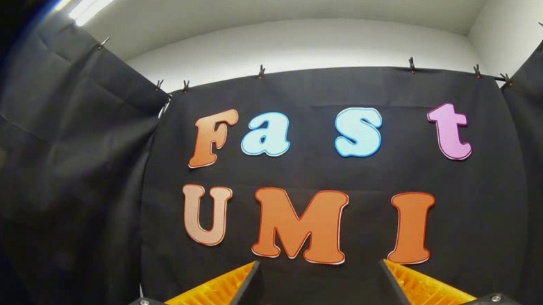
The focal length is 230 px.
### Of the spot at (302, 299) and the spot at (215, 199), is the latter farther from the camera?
yes

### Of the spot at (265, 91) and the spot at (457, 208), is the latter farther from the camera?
no

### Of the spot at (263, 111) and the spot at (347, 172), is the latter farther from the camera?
no

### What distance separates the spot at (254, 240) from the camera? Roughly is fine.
approximately 0.78 metres

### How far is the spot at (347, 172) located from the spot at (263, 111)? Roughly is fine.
approximately 0.51 metres

